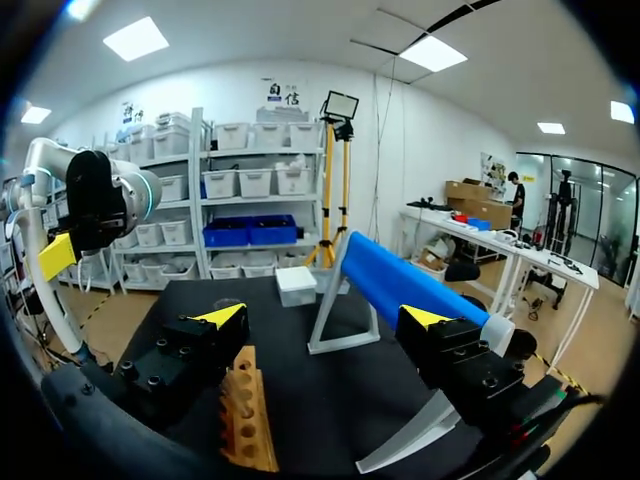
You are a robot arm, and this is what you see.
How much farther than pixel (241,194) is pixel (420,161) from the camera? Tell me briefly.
About 0.94 meters further away.
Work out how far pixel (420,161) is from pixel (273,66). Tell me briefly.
About 2.35 meters.
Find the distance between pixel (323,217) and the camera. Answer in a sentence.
The camera is 1.82 meters from pixel (323,217).
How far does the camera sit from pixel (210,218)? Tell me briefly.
Somewhere near 2.03 meters.
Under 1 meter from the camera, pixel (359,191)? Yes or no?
No
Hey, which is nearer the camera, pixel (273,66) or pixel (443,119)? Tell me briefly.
Pixel (273,66).
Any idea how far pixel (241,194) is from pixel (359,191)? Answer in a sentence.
My estimate is 1.41 meters.
